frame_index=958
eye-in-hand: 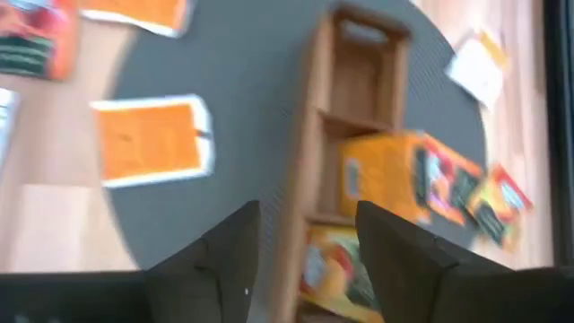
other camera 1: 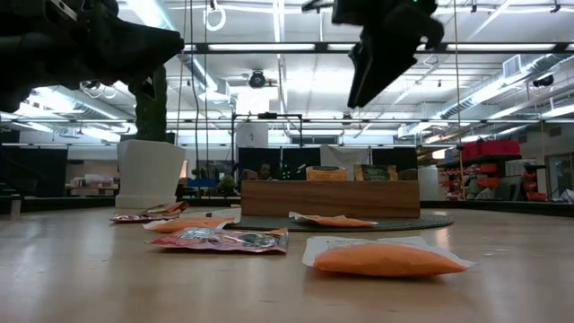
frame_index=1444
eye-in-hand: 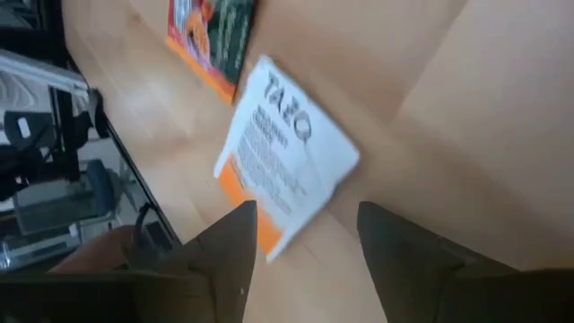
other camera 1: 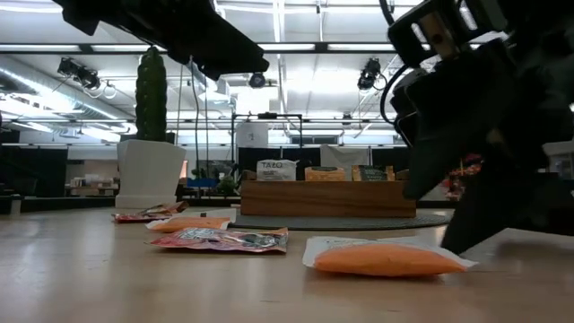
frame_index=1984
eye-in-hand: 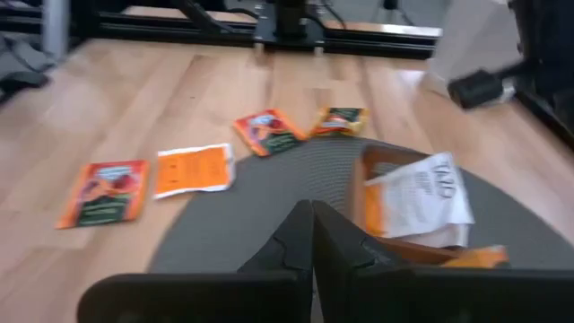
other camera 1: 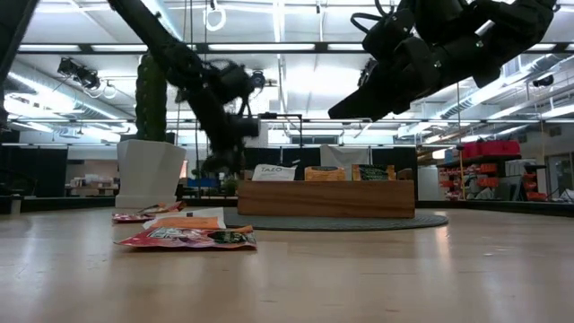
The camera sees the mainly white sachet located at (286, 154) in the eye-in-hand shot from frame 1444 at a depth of 127 mm.
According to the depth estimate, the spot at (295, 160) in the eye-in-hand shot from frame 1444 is 124 mm from the camera.
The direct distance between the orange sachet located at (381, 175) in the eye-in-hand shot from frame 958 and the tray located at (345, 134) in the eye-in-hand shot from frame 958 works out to 49 mm.
